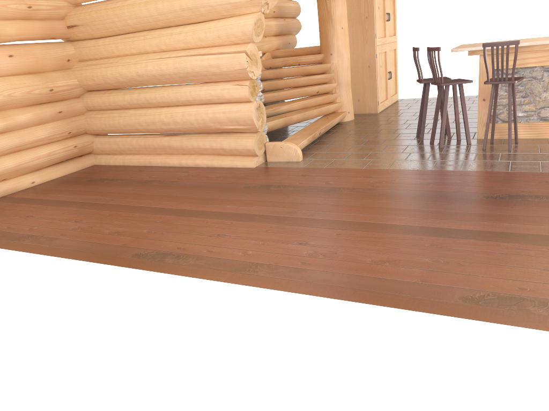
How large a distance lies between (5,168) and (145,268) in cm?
394

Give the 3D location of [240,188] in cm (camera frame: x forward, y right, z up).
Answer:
(569, -40, 21)

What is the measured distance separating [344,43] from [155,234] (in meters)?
6.02

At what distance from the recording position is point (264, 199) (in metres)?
5.18

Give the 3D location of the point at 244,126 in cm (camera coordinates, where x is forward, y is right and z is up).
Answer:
(645, -41, 107)

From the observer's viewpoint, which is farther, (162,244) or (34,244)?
(34,244)

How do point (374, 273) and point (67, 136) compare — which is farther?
point (67, 136)

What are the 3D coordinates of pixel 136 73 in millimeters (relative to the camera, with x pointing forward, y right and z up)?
(6834, -1977, 1900)

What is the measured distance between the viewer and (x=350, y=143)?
735cm

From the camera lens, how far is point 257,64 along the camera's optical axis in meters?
6.35

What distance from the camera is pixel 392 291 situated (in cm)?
307

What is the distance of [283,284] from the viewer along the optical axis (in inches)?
131

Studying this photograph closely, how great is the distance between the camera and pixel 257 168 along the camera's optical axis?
648 cm

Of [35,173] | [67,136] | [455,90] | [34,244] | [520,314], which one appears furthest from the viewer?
[67,136]

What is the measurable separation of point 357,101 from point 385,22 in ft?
5.71

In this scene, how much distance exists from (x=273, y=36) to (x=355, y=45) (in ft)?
5.38

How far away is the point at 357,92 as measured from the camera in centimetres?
982

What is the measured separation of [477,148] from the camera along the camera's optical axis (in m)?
6.25

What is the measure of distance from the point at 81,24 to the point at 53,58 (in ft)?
2.16

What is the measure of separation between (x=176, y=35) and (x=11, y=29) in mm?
2275

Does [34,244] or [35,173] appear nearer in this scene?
[34,244]

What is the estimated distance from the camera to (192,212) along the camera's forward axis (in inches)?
198

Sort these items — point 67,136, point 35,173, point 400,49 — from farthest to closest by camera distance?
point 400,49, point 67,136, point 35,173
